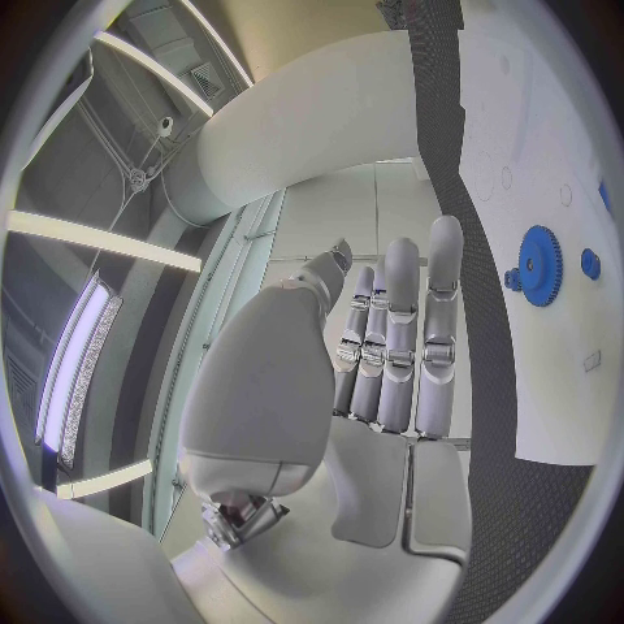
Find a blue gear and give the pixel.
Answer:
(534,264)

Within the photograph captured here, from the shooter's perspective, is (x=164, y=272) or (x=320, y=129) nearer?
(x=320, y=129)

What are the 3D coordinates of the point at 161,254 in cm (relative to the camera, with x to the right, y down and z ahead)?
(-108.2, -34.0, 95.6)

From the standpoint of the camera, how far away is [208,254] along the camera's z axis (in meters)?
1.55

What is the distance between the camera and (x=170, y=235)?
1373mm

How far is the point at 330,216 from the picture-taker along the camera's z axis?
4.424 ft

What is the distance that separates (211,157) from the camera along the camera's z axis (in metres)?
1.07

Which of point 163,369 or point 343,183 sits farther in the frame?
point 343,183

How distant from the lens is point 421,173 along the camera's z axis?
1.11 m

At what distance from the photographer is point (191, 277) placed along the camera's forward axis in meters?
1.38

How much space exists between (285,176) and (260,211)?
3.688 ft

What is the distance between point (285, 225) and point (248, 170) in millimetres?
501

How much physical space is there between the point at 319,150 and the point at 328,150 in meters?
0.06

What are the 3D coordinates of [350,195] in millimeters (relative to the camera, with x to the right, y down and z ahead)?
(304, -807, 1368)

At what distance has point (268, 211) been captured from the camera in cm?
209.9

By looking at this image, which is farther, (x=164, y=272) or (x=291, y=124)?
(x=164, y=272)

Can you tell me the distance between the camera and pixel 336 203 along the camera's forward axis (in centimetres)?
139.0

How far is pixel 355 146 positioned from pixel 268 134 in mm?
590
